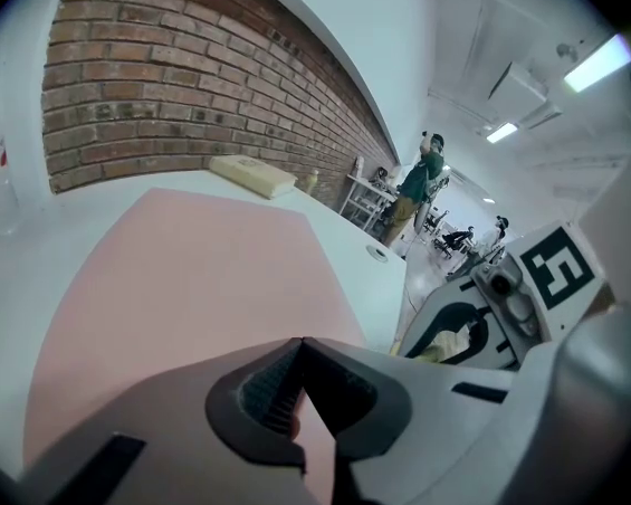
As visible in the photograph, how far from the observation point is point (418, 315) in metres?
0.141

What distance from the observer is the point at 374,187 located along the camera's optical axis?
1.996m

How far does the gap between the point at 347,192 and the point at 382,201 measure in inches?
19.53

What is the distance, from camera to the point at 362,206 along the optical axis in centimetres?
224.1

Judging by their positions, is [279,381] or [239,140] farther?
[239,140]

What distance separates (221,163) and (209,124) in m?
0.276

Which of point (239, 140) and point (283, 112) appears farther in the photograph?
point (283, 112)

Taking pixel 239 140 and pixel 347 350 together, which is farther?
pixel 239 140

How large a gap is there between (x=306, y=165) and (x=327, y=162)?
0.317 metres

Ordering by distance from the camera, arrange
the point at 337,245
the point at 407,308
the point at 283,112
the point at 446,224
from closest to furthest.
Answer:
the point at 337,245 < the point at 283,112 < the point at 407,308 < the point at 446,224

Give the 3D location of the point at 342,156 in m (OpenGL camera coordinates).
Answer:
(0.271, 0.926, -1.531)

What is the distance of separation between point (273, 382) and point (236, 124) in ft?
2.725

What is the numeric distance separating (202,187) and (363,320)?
0.430 m

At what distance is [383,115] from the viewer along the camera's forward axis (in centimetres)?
136.2

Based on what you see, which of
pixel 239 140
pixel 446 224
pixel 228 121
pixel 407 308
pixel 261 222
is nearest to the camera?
pixel 261 222

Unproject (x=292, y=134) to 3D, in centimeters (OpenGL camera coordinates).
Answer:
(-12.2, 67.5, -85.5)

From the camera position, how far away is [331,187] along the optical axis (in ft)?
5.747

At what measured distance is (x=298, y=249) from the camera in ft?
0.633

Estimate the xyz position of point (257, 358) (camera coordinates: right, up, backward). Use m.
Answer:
(-0.029, -0.055, -0.076)

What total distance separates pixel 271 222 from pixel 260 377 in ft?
0.583

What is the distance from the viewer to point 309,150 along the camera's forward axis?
1.079 metres

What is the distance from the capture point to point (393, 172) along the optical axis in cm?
406.9

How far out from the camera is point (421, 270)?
8.828 feet
